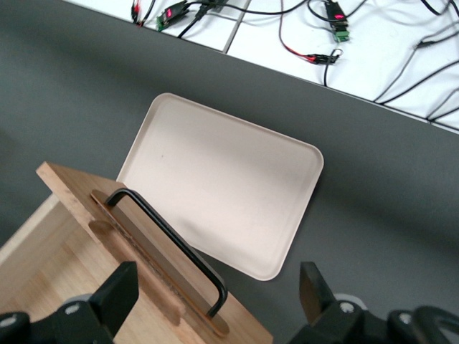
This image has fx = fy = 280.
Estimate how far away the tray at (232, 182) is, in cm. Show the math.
Actual size ≈ 38.4 cm
Edges: (131, 149), (300, 219)
Size in the image = sqrt((300 - 131)^2 + (219 - 149)^2) = 183 px
Depth = focal length * actual size / size in the image = 280 * 38.4 / 183 = 58.8 cm
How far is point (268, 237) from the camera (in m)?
0.523
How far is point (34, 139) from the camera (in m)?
0.661
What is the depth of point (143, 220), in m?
0.331
